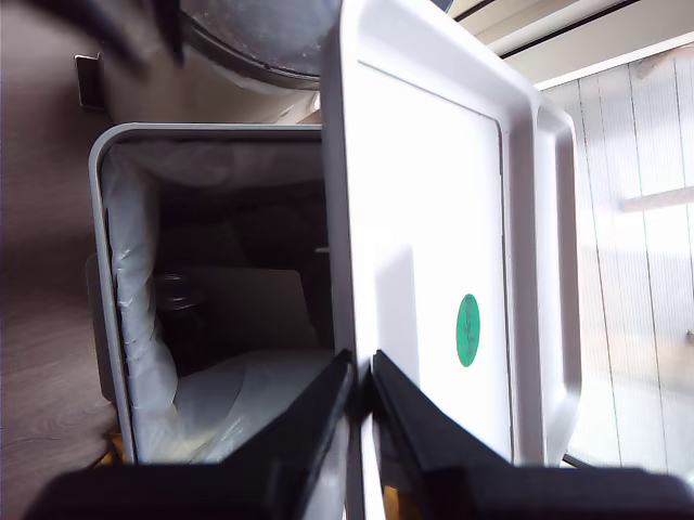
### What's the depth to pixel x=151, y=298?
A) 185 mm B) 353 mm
B

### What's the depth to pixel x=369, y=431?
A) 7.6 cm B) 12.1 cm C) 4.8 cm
B

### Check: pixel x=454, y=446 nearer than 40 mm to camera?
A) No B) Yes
A

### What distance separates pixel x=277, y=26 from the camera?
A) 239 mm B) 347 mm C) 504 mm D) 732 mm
B

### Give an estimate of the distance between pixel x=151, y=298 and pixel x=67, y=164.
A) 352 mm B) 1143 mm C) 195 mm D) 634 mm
D

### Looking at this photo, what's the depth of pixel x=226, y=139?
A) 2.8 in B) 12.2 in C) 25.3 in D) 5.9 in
B

